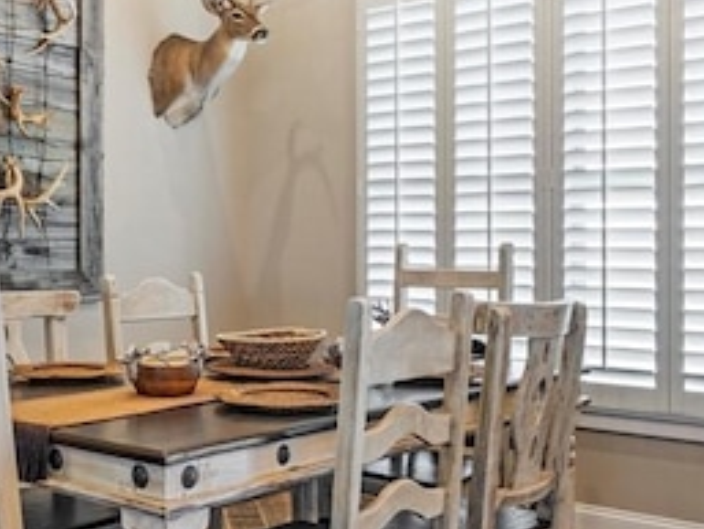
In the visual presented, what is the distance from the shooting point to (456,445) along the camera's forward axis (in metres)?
2.31

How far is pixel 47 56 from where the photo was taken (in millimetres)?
4092

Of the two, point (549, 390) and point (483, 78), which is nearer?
point (549, 390)

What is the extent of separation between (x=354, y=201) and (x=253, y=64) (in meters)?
0.92

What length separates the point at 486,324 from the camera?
8.40 feet

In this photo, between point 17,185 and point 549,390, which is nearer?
point 549,390

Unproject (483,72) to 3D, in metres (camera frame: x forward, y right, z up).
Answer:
(4.41, 0.52, 0.78)

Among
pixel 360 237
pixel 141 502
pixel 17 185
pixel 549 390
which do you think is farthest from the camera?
pixel 360 237

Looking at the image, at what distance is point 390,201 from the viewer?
4708 millimetres

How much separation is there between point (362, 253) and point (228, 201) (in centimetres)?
76

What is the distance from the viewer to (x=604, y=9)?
163 inches

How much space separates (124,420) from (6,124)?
2179 millimetres

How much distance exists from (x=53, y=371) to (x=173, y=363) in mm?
497

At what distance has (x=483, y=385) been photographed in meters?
2.51

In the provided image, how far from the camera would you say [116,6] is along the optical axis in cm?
446

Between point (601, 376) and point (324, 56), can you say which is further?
point (324, 56)

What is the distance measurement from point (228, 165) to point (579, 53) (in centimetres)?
176

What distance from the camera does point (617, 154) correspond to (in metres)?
4.11

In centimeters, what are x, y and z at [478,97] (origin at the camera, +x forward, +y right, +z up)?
(443, 49, 68)

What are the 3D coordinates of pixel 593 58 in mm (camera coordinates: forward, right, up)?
(4173, 885, 779)

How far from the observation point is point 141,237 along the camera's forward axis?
15.1 feet

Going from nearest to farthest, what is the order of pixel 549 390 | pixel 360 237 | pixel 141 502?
1. pixel 141 502
2. pixel 549 390
3. pixel 360 237

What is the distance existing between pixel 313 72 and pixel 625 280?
1.76 metres
